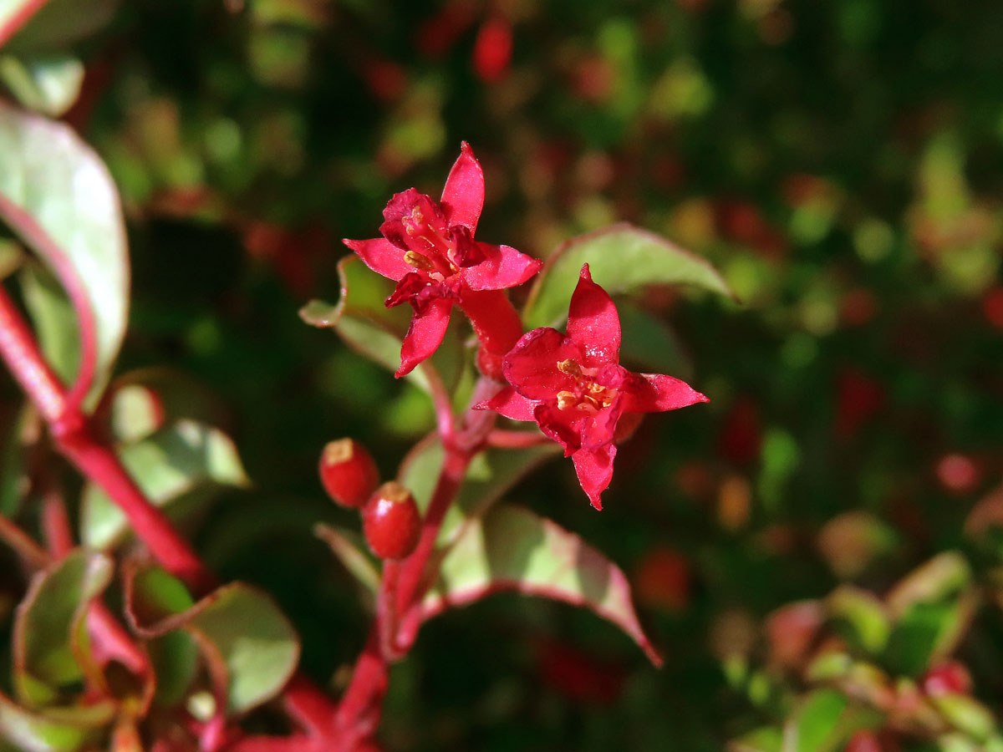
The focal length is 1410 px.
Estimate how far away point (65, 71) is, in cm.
12.0
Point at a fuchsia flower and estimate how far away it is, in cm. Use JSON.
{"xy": [583, 386], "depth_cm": 8.4}
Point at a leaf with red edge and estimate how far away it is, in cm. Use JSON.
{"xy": [535, 570], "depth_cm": 9.7}
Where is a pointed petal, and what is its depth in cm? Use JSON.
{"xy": [593, 322], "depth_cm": 8.2}
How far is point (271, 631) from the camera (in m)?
0.099
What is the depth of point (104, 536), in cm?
10.8
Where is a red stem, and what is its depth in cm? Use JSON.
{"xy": [388, 611], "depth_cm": 9.2}
